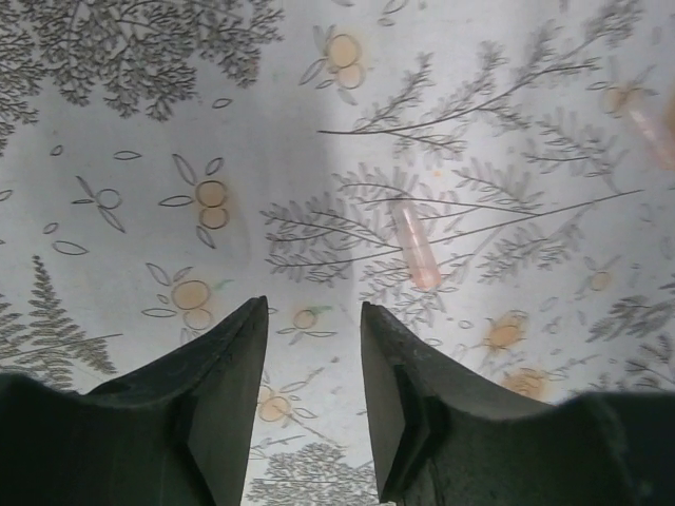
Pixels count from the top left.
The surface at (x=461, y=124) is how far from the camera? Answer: 0.161 metres.
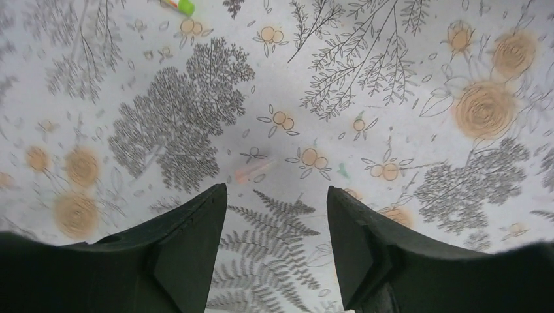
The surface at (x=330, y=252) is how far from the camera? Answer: 0.219 metres.
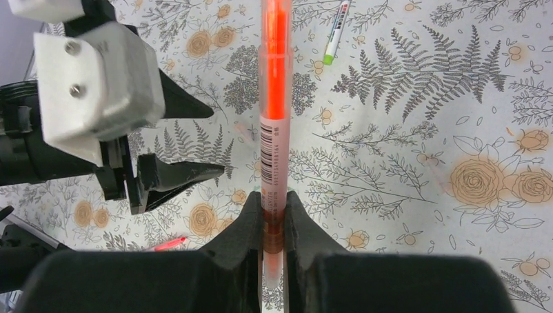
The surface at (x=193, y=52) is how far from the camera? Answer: 0.412 metres.
